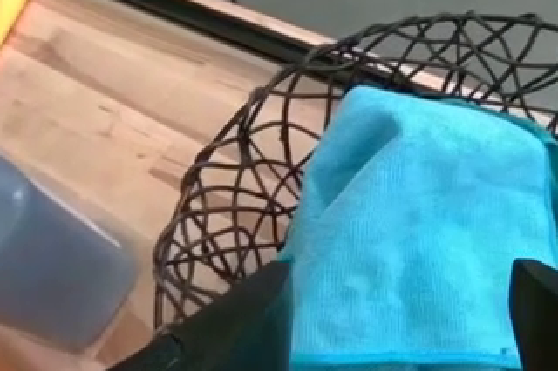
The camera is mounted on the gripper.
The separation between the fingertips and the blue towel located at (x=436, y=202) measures 178 mm.
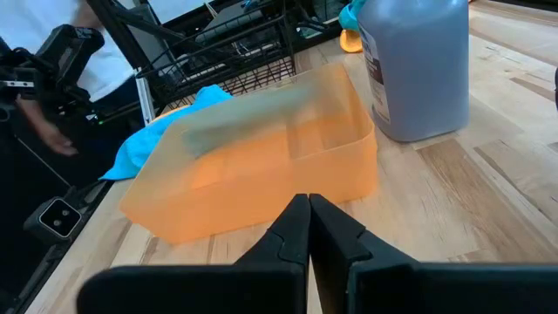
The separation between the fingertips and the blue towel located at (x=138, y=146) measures 425 mm.
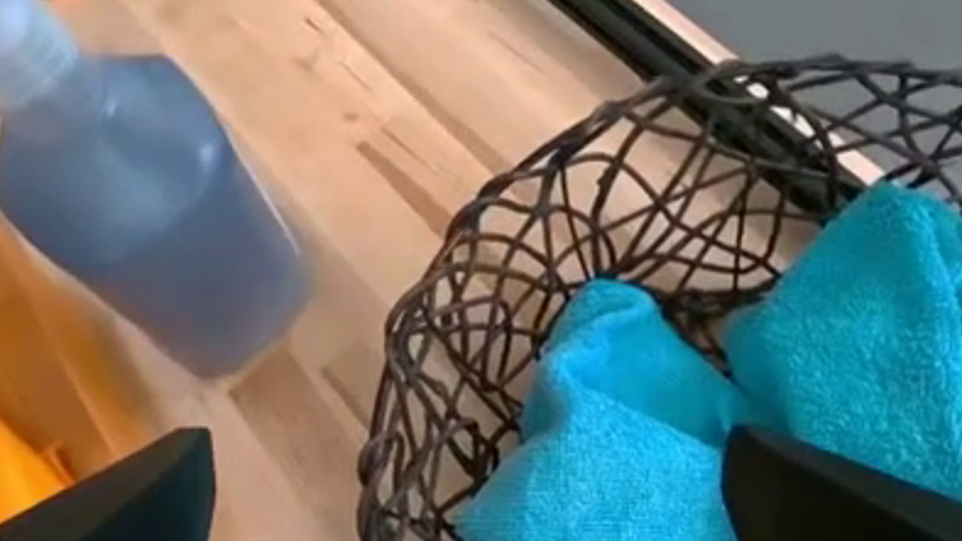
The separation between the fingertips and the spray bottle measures 225 mm.
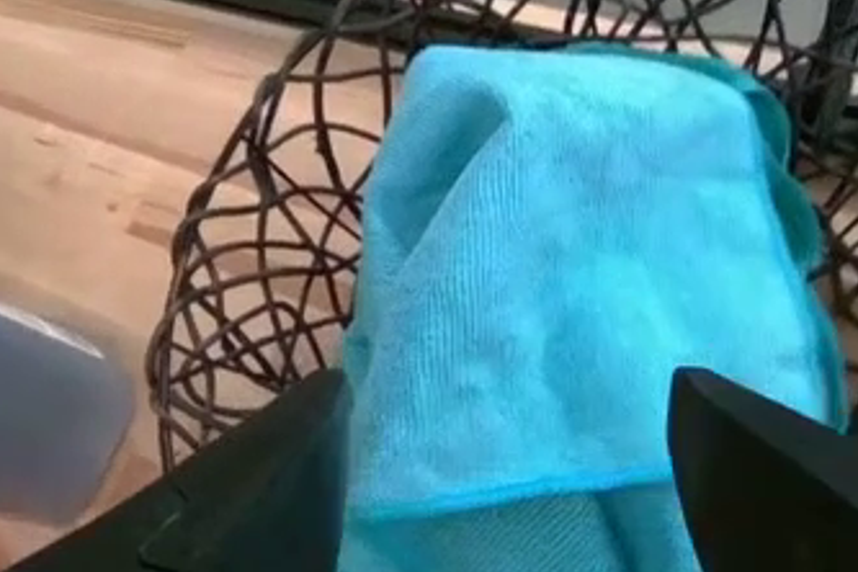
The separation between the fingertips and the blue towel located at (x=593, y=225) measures 154 mm.
